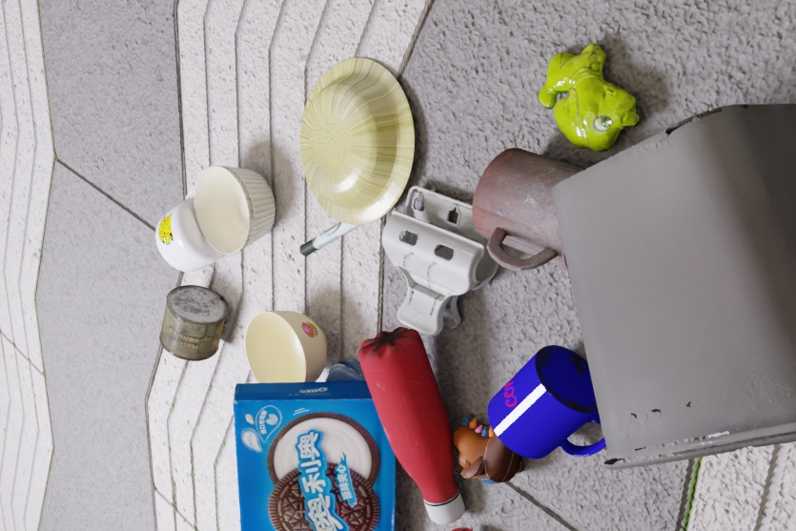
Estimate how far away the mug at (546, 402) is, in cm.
85.8
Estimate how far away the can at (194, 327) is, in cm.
127.7
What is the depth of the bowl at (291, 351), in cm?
113.0
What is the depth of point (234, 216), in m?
1.116
